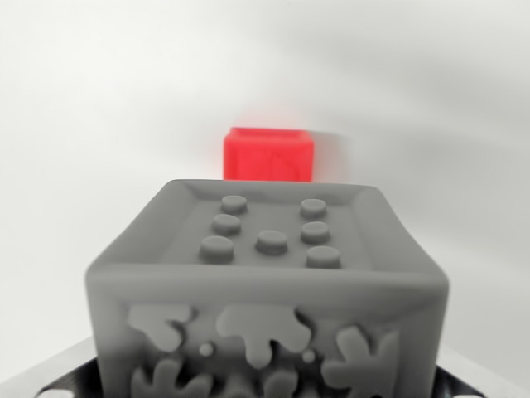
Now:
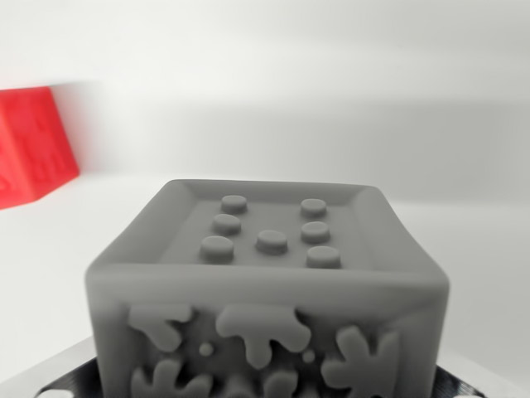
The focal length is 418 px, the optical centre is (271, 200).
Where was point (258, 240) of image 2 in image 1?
moved
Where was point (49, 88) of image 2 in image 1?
[306, 131]
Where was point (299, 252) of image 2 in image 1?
moved
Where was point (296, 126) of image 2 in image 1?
[482, 207]
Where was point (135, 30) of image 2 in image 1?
[389, 106]
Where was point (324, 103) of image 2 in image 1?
[509, 195]
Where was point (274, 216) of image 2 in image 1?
moved
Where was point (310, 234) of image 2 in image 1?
moved
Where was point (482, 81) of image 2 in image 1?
out of view
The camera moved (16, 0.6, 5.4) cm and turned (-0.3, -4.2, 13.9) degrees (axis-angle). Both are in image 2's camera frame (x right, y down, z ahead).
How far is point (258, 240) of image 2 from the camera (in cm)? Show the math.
In image 1: it moved, so can't triangulate
Depth by eye ≈ 8.1 cm
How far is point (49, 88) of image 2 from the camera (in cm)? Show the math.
In image 1: (306, 131)
Lens distortion: small
Without the rotation = (306, 131) rotated by (0.3, 4.2, -13.9) degrees = (319, 118)
Shift in x = 319 - 49 = 270 px
Pixels from centre = 319 - 271 = 48 px
Depth = (focal length × move right - pixels from centre × move ahead) / shift = (418 × 16 - 48 × 5.4) / 270 = (6688 - 259.2) / 270 = 6428.8 / 270 = 23.8 cm
